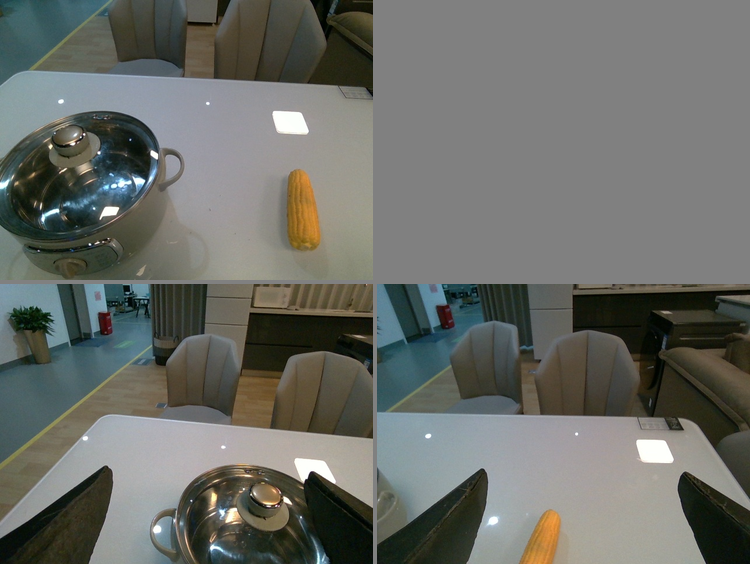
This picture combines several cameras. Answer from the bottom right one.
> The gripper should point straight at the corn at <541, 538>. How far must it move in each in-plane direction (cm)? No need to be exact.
Left by 4 cm, then down by 27 cm
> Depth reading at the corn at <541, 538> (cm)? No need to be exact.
~37 cm
